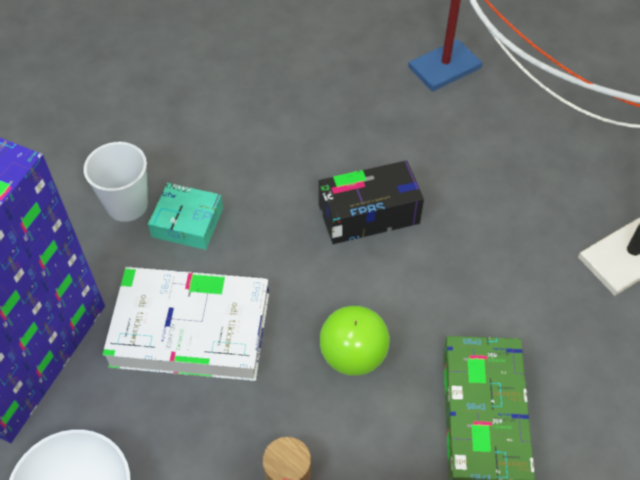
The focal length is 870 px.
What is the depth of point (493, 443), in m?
0.954
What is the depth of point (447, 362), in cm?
101.4
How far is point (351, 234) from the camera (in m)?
1.138
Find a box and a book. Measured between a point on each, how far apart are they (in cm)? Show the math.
Box: at (370, 202), depth ~ 111.4 cm
Book: at (188, 323), depth ~ 104.3 cm
Gap across the image ~ 26.6 cm
Depth gap = 111.4 - 104.3 = 7.1 cm
Distance = sqrt(gap across the image**2 + depth gap**2) = sqrt(26.6**2 + 7.1**2) = 27.5 cm
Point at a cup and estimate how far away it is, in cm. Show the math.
Location: (119, 173)
Opposite edges: (102, 146), (143, 211)
Apparent size = sqrt((143 - 102)**2 + (211 - 146)**2) = 77 px
Physical size ~ 10.0 cm
Distance = focal length * physical size / apparent size = 870 * 10.0 / 77 = 113.0 cm
